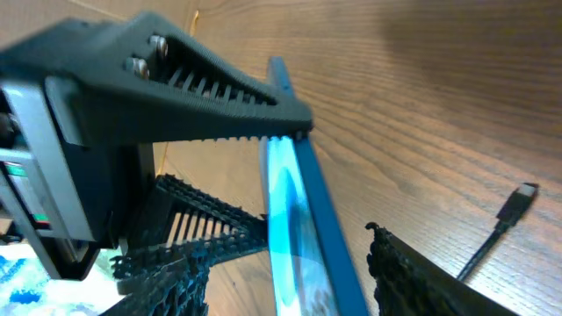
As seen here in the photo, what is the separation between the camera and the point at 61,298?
0.81 meters

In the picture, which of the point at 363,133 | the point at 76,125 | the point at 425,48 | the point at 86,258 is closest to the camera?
the point at 76,125

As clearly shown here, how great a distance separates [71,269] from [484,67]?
297 millimetres

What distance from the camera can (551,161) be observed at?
0.18m

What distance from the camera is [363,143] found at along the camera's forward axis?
30.0 centimetres

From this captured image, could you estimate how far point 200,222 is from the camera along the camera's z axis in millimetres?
171

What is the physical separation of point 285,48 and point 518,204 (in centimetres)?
34.4

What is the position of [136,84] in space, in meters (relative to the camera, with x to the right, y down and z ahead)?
(-0.039, -0.020, 0.079)

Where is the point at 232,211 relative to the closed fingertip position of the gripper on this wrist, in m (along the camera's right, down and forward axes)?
(-0.026, -0.003, 0.069)

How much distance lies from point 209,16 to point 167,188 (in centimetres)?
64.7

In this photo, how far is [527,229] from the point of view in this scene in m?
0.19

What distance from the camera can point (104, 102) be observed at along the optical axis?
0.244 ft

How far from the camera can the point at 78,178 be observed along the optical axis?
89mm

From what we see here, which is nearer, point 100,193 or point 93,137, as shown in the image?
point 93,137

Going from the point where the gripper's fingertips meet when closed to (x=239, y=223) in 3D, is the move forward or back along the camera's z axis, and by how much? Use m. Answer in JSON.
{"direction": "forward", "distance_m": 0.064}

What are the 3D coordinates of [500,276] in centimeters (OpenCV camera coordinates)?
(15.6, 8.4, 19.8)

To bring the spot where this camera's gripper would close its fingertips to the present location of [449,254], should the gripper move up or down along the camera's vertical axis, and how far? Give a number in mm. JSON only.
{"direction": "down", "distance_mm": 43}

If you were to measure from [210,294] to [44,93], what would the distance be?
52.7 cm

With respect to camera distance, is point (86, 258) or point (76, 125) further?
point (86, 258)

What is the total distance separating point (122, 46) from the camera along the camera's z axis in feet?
0.29

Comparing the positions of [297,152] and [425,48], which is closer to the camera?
[297,152]

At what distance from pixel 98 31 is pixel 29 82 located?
0.03m

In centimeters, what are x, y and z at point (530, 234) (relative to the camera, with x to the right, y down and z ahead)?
(16.8, 5.2, 18.8)

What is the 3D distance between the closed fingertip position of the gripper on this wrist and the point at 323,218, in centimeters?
3.1

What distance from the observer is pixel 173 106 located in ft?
0.27

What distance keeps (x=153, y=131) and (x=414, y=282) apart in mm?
82

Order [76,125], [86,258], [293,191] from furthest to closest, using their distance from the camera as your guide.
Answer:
[86,258] > [293,191] > [76,125]
